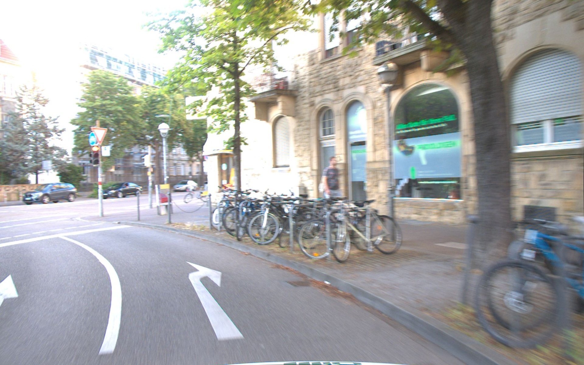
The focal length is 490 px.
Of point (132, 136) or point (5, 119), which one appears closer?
point (5, 119)

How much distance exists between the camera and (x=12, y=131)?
45577 mm

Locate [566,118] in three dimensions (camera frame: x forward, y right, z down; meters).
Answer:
(10.04, 5.51, -1.18)

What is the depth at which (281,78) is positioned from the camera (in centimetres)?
2009

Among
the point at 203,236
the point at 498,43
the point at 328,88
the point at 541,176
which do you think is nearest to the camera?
the point at 498,43

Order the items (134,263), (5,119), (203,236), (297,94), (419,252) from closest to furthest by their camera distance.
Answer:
1. (419,252)
2. (134,263)
3. (203,236)
4. (297,94)
5. (5,119)

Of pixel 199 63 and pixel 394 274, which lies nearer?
pixel 394 274

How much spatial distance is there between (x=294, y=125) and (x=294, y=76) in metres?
1.81

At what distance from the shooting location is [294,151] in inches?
758

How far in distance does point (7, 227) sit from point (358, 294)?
16671 millimetres

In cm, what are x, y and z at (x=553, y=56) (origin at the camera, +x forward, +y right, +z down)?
(1024, 534, -245)

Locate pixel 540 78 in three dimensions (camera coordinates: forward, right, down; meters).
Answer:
(10.58, 5.24, -2.07)

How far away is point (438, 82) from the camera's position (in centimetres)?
1313

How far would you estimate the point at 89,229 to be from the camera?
1629cm

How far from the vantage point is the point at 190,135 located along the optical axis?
65.1 m

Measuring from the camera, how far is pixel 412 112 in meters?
18.4

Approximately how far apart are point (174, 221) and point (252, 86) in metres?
5.48

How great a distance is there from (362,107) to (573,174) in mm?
7846

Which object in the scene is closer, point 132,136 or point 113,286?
point 113,286

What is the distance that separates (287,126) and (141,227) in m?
6.94

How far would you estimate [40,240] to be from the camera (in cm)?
1364

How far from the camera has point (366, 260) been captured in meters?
8.39

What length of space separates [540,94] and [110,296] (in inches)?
365
